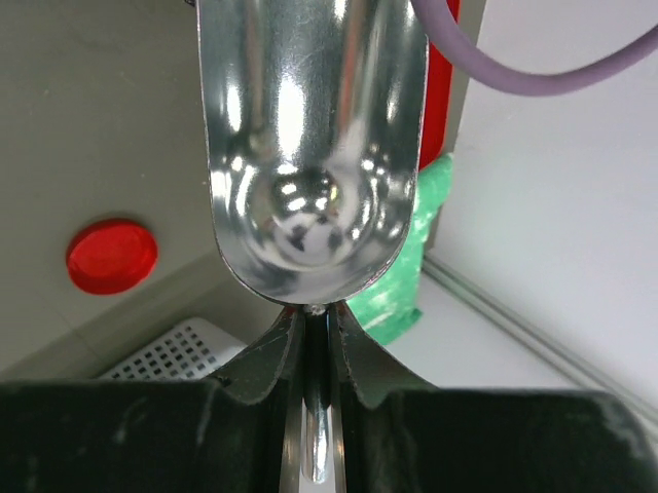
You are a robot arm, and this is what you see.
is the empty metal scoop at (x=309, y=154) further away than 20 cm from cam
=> no
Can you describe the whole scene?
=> A black gripper holds an empty, shiny metal scoop in the middle of the view. Below it is a greyish surface with a small round red object, a white item with holes, something green and a larger red item partly hidden by the scoop. A purple curved tube or handle crosses the top right, next to a plain white area.
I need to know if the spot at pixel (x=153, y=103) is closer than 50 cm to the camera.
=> yes
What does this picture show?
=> A shiny metal scoop is held by a black gripper above a grey surface with a few colourful items on it.
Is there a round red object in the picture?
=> Yes, there is.
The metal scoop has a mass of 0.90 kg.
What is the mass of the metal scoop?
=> 0.90 kg
